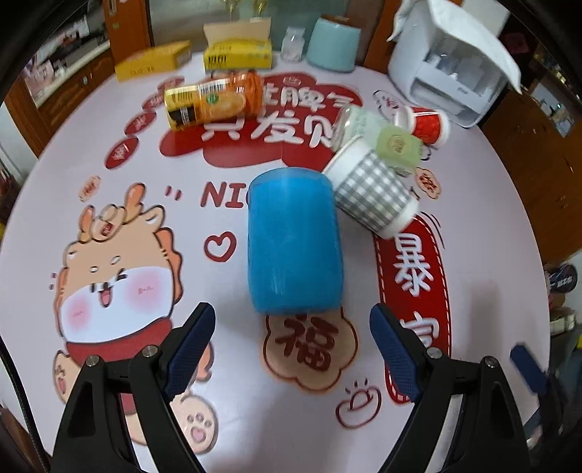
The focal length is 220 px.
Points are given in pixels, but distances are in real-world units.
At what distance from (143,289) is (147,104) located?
330 mm

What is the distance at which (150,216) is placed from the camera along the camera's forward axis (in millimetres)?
199

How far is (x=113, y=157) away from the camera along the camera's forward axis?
0.224 meters

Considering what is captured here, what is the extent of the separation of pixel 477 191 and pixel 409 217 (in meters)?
0.284

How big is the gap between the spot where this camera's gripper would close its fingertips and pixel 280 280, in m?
0.017

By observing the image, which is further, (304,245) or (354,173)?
(354,173)

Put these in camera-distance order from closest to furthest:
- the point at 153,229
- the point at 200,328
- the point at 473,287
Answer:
the point at 200,328
the point at 153,229
the point at 473,287

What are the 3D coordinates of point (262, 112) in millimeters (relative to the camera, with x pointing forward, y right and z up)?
(282, -39, 194)

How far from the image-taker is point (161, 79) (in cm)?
31.7

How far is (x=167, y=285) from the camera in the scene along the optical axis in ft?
0.577

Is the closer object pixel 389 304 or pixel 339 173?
pixel 339 173

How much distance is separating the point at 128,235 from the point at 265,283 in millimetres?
161

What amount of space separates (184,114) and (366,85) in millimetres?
391

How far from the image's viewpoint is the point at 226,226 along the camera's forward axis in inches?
8.07

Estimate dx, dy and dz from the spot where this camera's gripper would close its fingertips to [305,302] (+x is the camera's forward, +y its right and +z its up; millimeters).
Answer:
(8, 10, -1)

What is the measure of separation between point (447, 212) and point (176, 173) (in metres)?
0.357

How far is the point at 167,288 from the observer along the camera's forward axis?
17.5 centimetres

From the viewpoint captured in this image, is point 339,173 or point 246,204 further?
point 246,204

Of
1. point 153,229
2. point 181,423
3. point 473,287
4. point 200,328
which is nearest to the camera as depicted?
point 200,328

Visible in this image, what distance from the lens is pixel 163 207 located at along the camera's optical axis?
20.4 cm

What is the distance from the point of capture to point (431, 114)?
10.16 inches

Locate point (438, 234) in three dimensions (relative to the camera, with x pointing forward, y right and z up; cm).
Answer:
(23.8, 18.9, 1.6)

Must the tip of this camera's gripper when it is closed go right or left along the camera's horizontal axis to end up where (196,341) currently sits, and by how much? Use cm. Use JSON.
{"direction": "left", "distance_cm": 4.3}

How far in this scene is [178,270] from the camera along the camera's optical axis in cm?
18.3

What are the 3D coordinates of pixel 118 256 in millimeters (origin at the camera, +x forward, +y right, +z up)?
(177, -173, -10)

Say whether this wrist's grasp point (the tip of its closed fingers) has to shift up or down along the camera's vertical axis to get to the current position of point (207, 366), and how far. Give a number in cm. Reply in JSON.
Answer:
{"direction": "down", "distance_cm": 6.3}

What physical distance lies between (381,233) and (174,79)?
476mm
